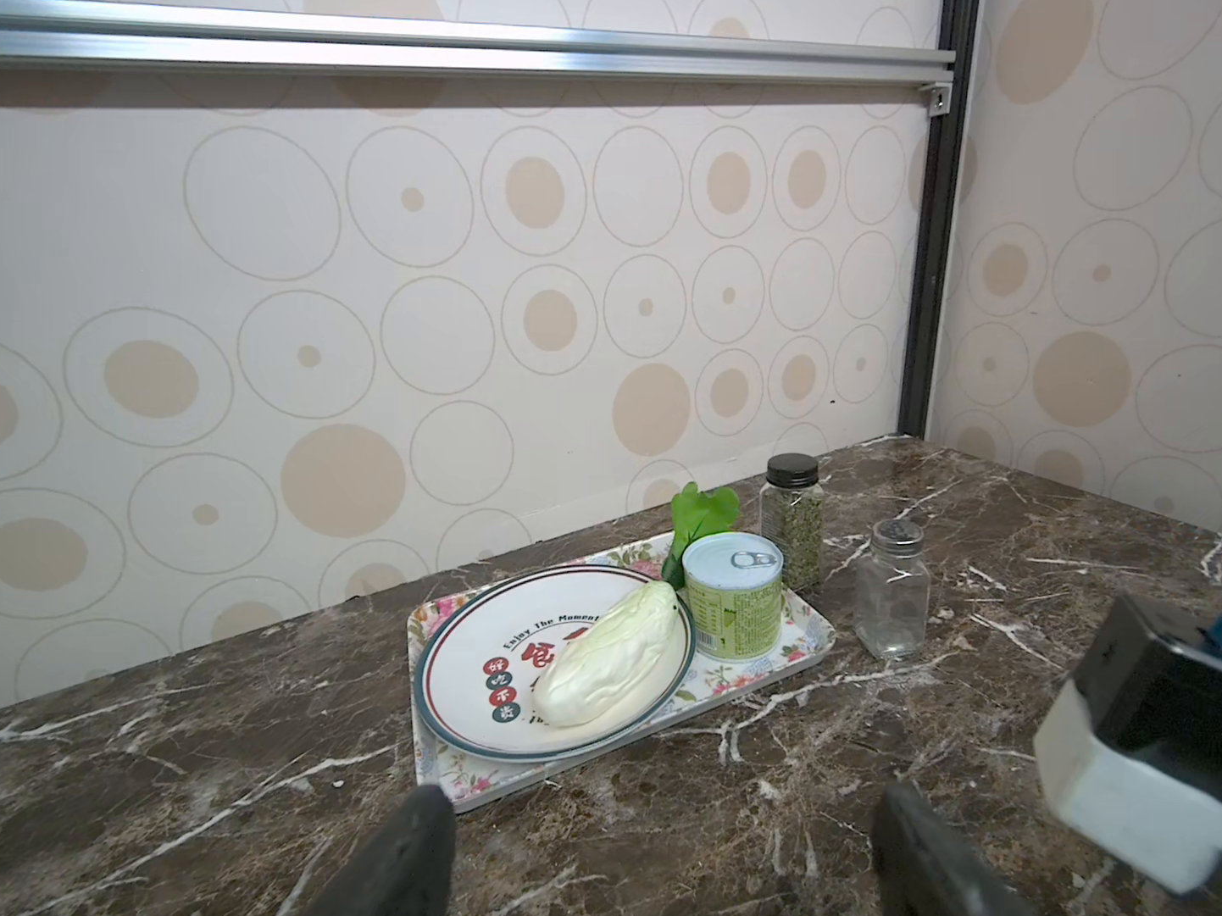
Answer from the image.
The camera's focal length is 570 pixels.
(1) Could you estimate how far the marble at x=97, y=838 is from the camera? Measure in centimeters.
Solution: 33
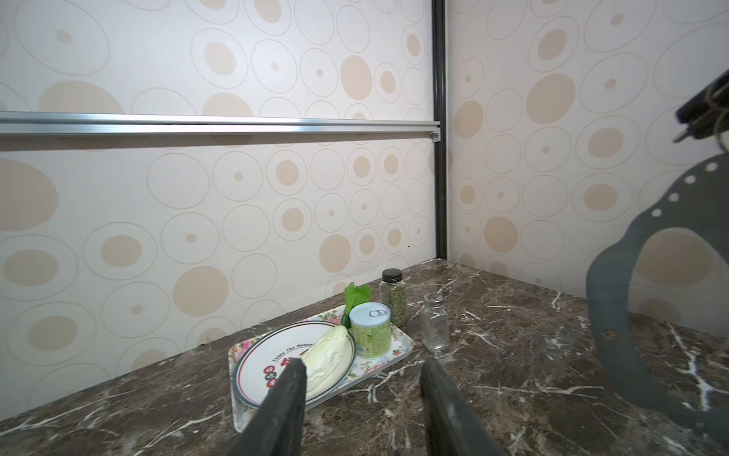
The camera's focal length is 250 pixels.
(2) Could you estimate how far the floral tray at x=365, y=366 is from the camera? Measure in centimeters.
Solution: 43
